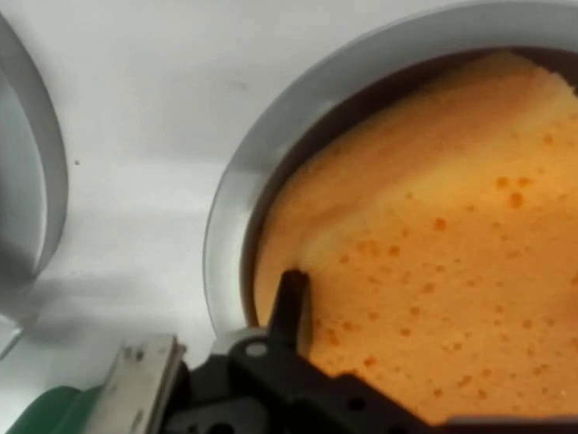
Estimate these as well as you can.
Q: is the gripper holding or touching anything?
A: the black fingertip looks to be pressed against the spongy orange thing.
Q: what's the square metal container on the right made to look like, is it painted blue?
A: the metal container on the right is round and grey, not square or blue.
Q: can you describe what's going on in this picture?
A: a black gripper reaches in from the bottom toward a round grey metal container with a spongy orange thing in it, which has darker orange spots. it's all on a white surface, with part of another grey metal object at the left edge. there's also a bit of something green in the bottom left corner.
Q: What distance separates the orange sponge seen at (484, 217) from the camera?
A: 13.8 cm.
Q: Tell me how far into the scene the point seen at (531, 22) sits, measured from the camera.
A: 13.2 cm.
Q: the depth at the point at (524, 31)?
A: 13.3 cm.
